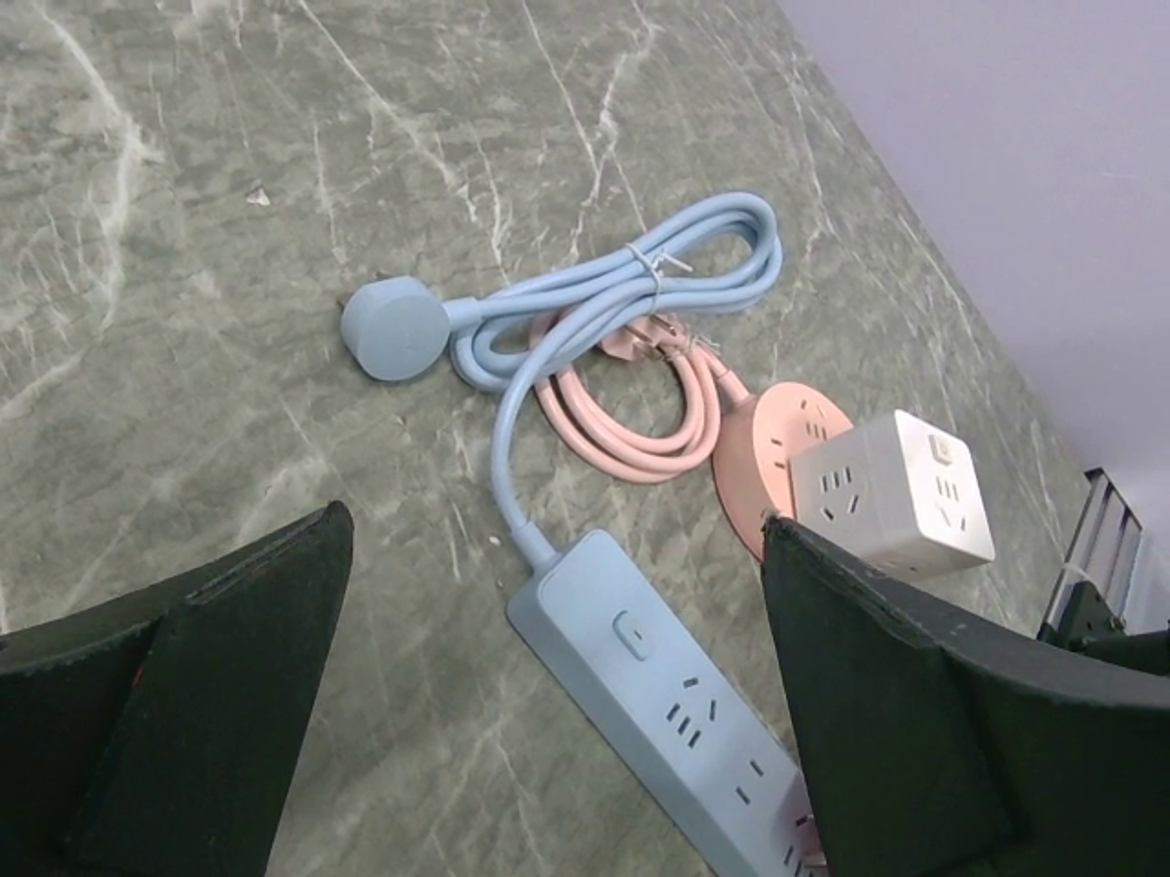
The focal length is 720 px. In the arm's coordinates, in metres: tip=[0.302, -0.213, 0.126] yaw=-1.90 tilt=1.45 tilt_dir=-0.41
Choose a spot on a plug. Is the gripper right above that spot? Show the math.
Plug: at (781, 421)
Where the gripper would land: (372, 645)
Error right in the image ≈ 0.177 m
Error up in the image ≈ 0.134 m
Image right, in the arm's axes = (cos(yaw), sin(yaw)) = (cos(-1.90), sin(-1.90)) = (-0.323, -0.946)
Image up, in the arm's axes = (-sin(yaw), cos(yaw)) = (0.946, -0.323)
Move = error right × image right + error up × image up = 0.177 × (-0.323, -0.946) + 0.134 × (0.946, -0.323) = (0.070, -0.211) m
New position = tip + move = (0.302, -0.213) + (0.070, -0.211) = (0.372, -0.424) m
Length of the move = √(0.070² + (-0.211)²) = 0.222 m
Lined up (within 0.02 m)? 0.222 ≥ 0.02, so no
